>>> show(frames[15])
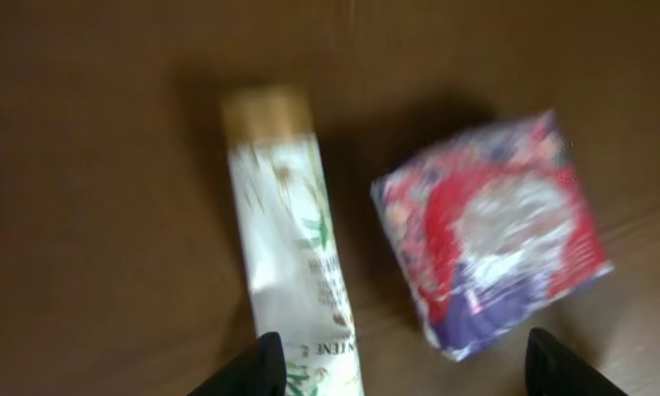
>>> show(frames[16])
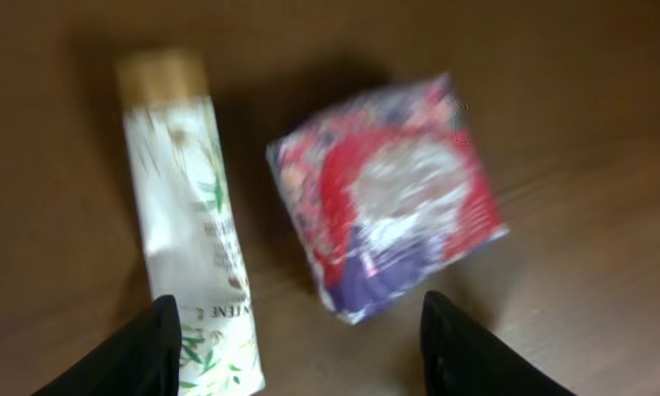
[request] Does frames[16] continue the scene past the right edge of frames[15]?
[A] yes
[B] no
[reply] [A] yes
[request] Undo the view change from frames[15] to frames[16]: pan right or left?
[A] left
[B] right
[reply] [A] left
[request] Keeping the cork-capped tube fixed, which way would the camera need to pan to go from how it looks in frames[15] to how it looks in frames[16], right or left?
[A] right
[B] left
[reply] [A] right
